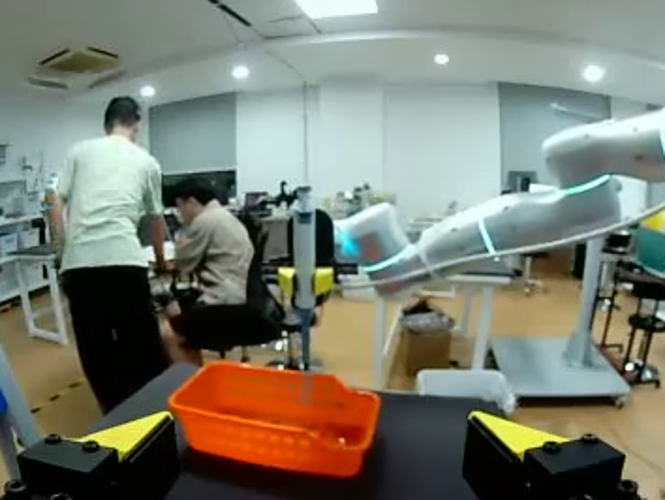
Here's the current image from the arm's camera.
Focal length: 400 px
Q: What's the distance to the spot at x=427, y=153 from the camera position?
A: 500.3 cm.
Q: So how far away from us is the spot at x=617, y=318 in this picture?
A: It's 303.0 cm away.
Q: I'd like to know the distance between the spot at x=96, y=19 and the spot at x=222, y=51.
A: Roughly 147.2 cm.
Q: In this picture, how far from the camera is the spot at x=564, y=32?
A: That's 283.6 cm.
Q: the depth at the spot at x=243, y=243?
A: It's about 193.6 cm away.
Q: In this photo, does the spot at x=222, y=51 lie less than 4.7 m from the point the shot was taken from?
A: Yep.
